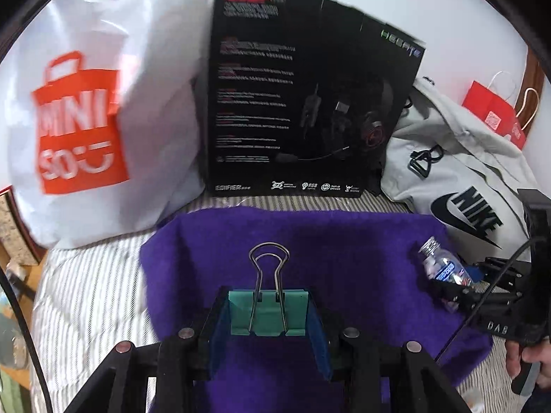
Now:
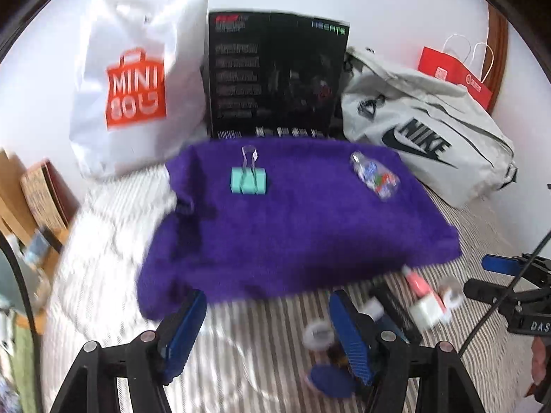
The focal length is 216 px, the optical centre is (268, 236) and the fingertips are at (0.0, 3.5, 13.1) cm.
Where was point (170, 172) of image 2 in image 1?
[144, 269]
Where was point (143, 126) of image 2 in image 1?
[95, 193]
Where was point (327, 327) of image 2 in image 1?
out of view
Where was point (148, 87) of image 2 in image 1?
[90, 129]
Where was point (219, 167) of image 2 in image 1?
[217, 260]
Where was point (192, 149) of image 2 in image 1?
[177, 230]
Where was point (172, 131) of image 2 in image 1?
[144, 193]
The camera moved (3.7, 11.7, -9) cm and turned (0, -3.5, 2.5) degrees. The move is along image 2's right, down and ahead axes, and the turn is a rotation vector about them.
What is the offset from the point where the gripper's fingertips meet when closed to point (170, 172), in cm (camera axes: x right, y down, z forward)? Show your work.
Match in image 1: (144, 269)
Lens distortion: too large to triangulate
Depth ≈ 24.2 cm
Right of the camera ≈ -12.2 cm
Down from the camera ≈ -8.0 cm
Offset = (right, down, depth) - fingertips = (-12.2, -8.0, 24.2) - (0.0, 3.5, 13.1) = (-12.2, -11.5, 11.1) cm
Would closing now pinch that exact spot? no
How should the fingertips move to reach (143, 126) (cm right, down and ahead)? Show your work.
Match in image 1: (95, 193)
Lens distortion: too large to triangulate
Depth ≈ 22.3 cm
Right of the camera ≈ -16.4 cm
Down from the camera ≈ -14.5 cm
Offset = (right, down, depth) - fingertips = (-16.4, -14.5, 22.3) - (0.0, 3.5, 13.1) = (-16.4, -18.0, 9.2) cm
Would closing now pinch that exact spot? no
